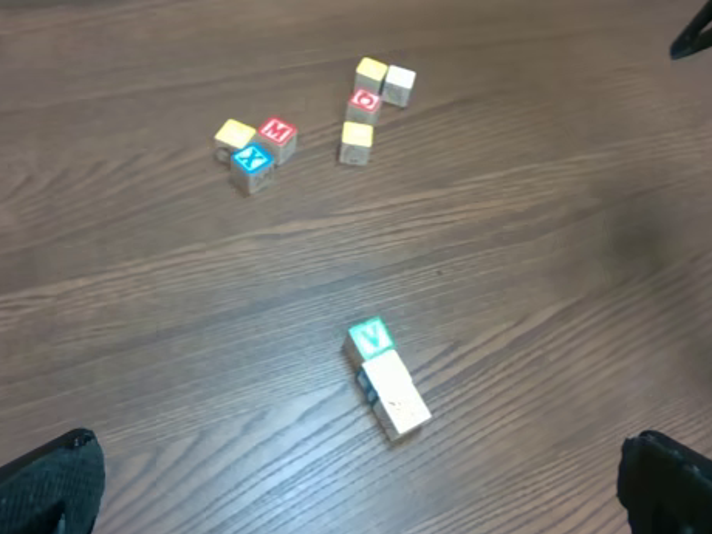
Operator: Determine the axial distance between the fingertips and the pale wooden block @ (253, 161). I need it in meters. Use a full sentence.
Robot: Looking down the gripper's axis, the fingertips are behind the pale wooden block @ (253, 161) by 0.40 m.
Operator: The pale wooden block @ (253, 161), left or right of the fingertips, and how much? I need it in meters. Use a full sentence.
Robot: Relative to the jaws, the side-to-side position of the pale wooden block @ (253, 161) is 0.10 m to the left.
